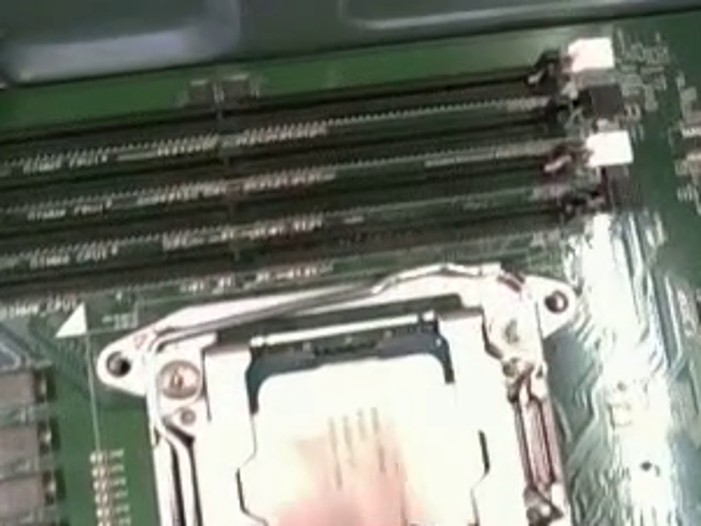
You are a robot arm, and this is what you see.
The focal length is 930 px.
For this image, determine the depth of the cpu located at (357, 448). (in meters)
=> Roughly 0.189 m from the viewpoint.
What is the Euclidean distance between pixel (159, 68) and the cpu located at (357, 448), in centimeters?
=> Best guess: 9.2 cm.
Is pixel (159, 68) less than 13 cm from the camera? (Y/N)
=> N
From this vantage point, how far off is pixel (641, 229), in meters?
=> Estimated at 0.206 m.
